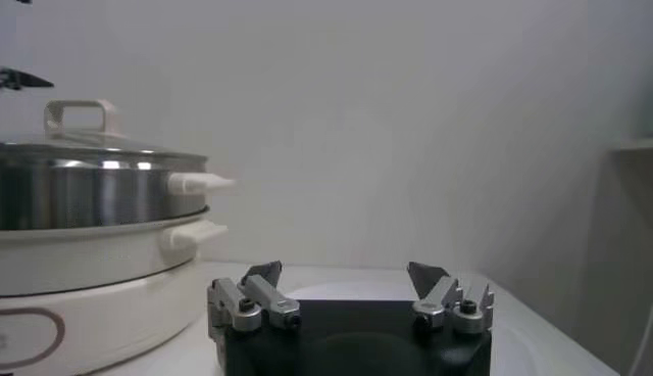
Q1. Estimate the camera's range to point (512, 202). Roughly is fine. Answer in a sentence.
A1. It's about 0.69 m away.

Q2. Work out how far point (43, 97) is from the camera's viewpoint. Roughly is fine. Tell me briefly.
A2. About 0.73 m from the camera.

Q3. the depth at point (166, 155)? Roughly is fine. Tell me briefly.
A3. Depth: 0.36 m.

